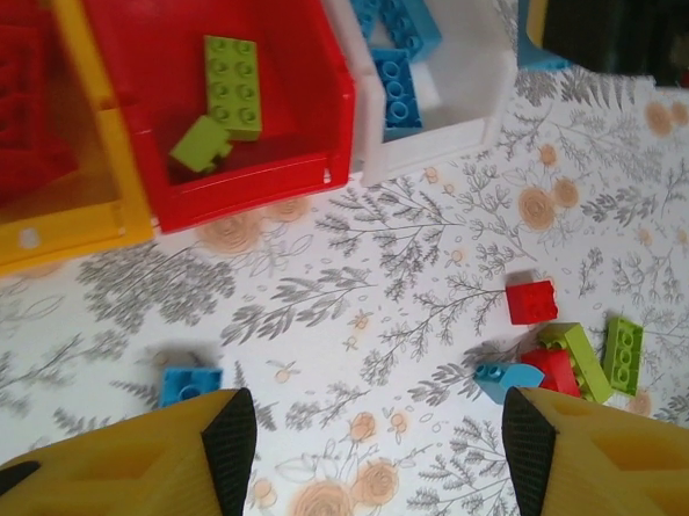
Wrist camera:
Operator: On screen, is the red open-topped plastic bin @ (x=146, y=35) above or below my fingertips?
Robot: above
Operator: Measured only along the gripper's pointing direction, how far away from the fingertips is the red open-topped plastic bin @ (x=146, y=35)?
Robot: 25.1 centimeters
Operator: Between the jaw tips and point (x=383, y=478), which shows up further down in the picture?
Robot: point (x=383, y=478)
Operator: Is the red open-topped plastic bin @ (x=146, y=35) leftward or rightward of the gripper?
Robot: left
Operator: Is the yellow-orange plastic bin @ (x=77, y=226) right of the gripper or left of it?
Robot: left
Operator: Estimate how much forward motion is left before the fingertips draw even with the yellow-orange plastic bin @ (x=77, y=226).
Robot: 13.6 centimeters
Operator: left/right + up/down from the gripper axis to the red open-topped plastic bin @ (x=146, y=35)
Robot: 14.8 centimeters to the left, 6.7 centimeters up
